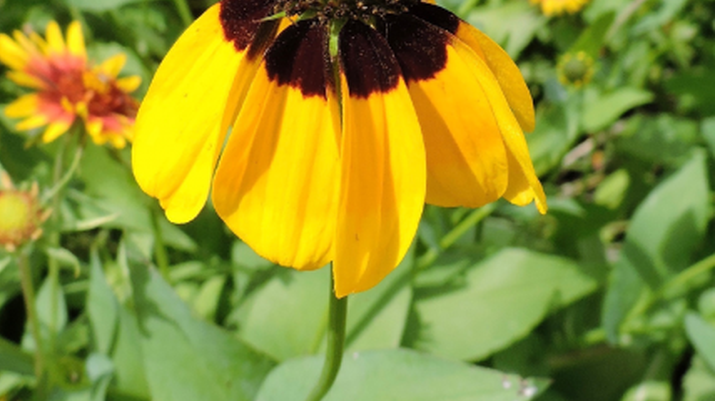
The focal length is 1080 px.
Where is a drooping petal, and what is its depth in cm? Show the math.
Location: (375, 162)
Edges: (371, 286), (375, 32)
Size in pixels = √((375 − 371)² + (286 − 32)²) = 254 px
Real size ≈ 2.7 cm
Depth = focal length × real size / size in pixels = 1080 × 2.7 / 254 = 11.5 cm
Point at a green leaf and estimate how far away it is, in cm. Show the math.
Location: (496, 303)
Edges: (416, 341), (580, 268)
Size in pixels = √((580 − 416)² + (341 − 268)²) = 180 px
Real size ≈ 3.0 cm
Depth = focal length × real size / size in pixels = 1080 × 3.0 / 180 = 18.0 cm
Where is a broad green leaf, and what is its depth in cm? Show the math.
Location: (659, 239)
Edges: (605, 329), (704, 152)
Size in pixels = √((704 − 605)² + (329 − 152)²) = 203 px
Real size ≈ 3.6 cm
Depth = focal length × real size / size in pixels = 1080 × 3.6 / 203 = 19.2 cm
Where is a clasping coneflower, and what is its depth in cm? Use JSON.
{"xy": [338, 82], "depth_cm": 12.2}
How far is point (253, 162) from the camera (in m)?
0.118
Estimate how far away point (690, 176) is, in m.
0.190
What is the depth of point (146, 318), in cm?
15.9
